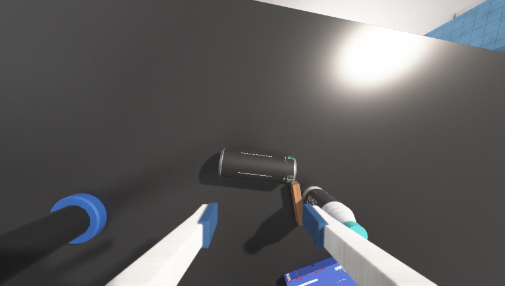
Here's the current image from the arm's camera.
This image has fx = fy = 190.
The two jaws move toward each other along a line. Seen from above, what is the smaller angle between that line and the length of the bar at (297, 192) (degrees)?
79
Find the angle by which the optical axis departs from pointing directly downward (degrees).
4
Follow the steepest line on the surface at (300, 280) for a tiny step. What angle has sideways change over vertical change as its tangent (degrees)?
89
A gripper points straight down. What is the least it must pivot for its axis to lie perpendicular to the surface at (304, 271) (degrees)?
89
